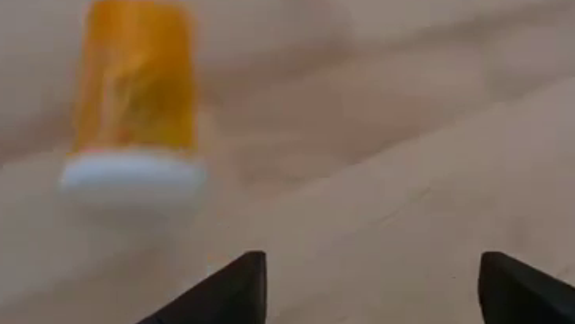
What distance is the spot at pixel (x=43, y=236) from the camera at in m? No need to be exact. 0.19 metres
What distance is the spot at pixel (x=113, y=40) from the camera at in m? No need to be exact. 0.18 metres
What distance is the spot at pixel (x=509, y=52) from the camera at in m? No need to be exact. 0.28 metres
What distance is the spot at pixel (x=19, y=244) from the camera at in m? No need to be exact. 0.19 metres
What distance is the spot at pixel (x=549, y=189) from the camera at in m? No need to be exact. 0.27 metres
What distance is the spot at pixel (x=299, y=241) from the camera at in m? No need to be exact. 0.22 metres
